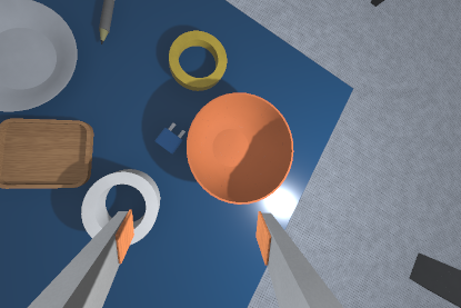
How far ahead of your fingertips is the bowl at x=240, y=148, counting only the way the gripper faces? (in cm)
27.8 cm.
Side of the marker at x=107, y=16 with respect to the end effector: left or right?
Left.
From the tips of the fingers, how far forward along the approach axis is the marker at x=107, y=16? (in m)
0.317 m.
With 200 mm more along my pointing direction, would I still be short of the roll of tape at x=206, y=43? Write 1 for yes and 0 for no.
1
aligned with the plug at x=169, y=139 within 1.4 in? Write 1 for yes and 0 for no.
0
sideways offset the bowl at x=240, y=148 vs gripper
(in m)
Right by 0.076 m.
